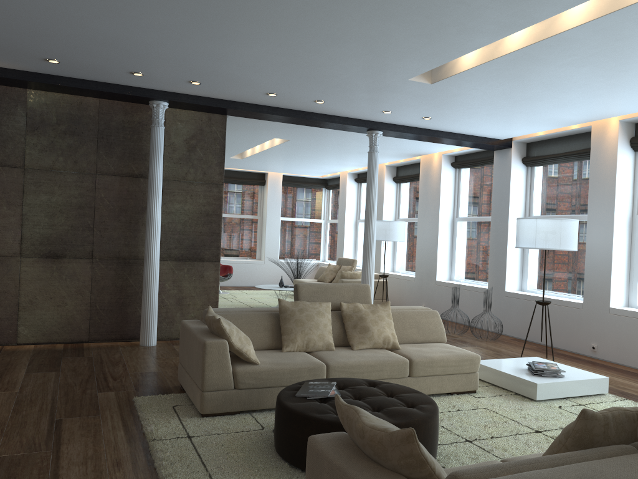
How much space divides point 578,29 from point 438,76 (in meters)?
1.64

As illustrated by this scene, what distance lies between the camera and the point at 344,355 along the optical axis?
4678mm

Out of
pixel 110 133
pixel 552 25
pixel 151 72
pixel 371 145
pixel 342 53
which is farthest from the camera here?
pixel 371 145

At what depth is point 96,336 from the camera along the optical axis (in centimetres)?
659

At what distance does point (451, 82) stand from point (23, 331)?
5423mm

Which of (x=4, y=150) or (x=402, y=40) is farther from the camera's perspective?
(x=4, y=150)

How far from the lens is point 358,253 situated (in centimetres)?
1373

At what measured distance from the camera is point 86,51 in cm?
511

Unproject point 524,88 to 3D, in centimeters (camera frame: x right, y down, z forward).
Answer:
(211, -154, 566)

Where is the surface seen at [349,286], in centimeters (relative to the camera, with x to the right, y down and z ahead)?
(29, 45, 534)

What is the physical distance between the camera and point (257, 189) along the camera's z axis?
14788 millimetres

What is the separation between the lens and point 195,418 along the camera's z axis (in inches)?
159

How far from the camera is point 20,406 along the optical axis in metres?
4.18

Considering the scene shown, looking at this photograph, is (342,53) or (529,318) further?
(529,318)

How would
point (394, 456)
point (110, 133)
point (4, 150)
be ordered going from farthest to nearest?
1. point (110, 133)
2. point (4, 150)
3. point (394, 456)

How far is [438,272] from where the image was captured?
33.5 ft

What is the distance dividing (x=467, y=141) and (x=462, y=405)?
15.3ft

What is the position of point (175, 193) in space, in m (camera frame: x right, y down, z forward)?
(-1.80, -0.58, 6.93)

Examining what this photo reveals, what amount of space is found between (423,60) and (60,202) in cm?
436

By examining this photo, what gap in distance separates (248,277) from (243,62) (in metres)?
9.60

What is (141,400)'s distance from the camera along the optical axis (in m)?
4.40

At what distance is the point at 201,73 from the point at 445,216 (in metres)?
5.95
